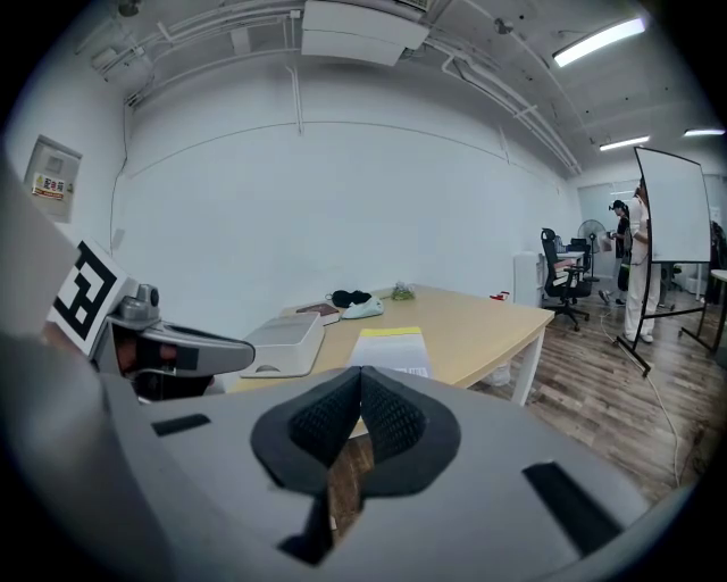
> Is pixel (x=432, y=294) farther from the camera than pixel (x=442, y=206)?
No.
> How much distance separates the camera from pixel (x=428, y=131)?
4.2 feet.
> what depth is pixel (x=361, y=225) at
4.0 feet.
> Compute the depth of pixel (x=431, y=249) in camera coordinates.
4.6 feet.
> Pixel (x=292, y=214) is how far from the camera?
3.5 feet.
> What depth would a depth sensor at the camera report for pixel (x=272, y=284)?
3.5 feet.
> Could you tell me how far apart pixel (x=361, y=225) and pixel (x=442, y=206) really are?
2.6 feet.
